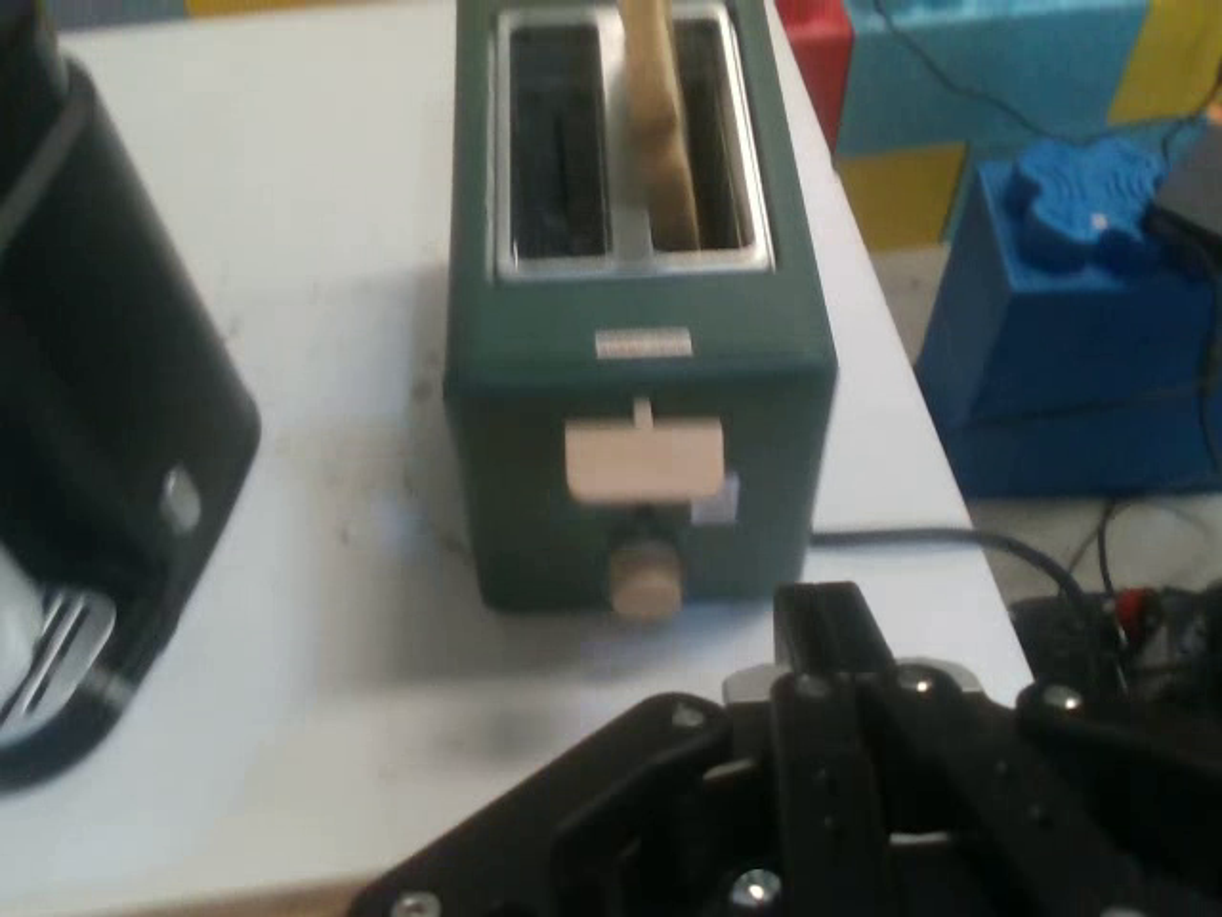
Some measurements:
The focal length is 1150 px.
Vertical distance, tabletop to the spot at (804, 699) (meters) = 0.306
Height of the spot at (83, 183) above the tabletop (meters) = 0.172
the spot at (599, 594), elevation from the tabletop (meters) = 0.018
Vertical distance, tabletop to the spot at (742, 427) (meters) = 0.127
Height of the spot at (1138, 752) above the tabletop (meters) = 0.305
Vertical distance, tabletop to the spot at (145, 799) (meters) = 0.000
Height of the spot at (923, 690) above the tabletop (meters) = 0.301
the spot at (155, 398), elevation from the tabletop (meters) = 0.084
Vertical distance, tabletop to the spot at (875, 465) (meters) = 0.000
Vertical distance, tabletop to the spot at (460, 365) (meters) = 0.154
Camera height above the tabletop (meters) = 0.429
